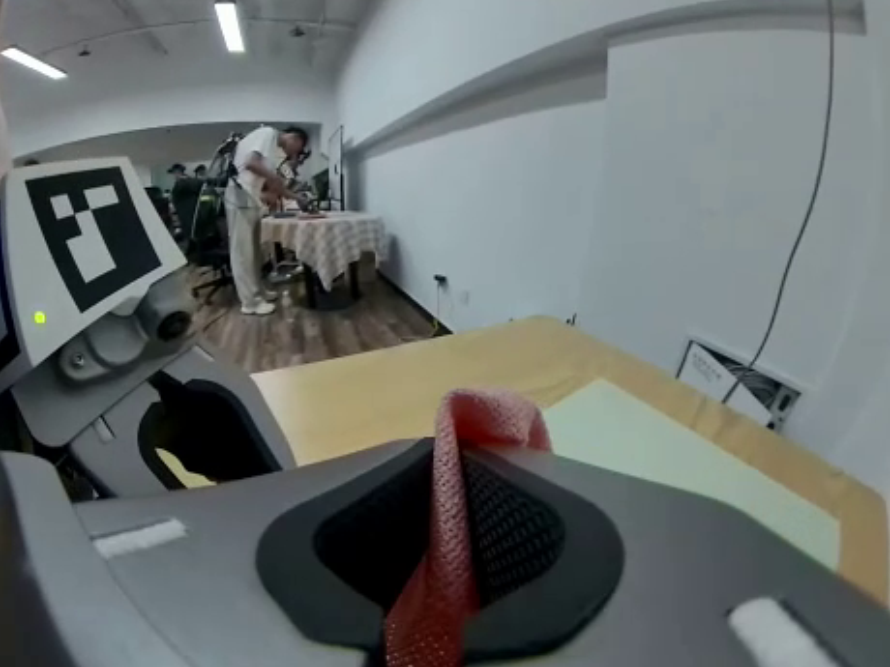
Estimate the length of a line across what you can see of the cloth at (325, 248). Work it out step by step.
Real size ~ 49.7 cm
Edge pixels: (323, 219), (329, 289)
Size in pixels = sqrt((329 - 323)**2 + (289 - 219)**2) = 70 px
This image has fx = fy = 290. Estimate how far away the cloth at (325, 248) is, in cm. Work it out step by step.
Depth = focal length * real size / size in pixels = 290 * 49.7 / 70 = 205.9 cm
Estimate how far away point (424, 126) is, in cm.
183.4
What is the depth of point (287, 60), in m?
3.545
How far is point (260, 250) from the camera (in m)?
2.294
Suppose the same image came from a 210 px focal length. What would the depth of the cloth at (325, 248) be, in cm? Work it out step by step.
Depth = focal length * real size / size in pixels = 210 * 49.7 / 70 = 149.1 cm
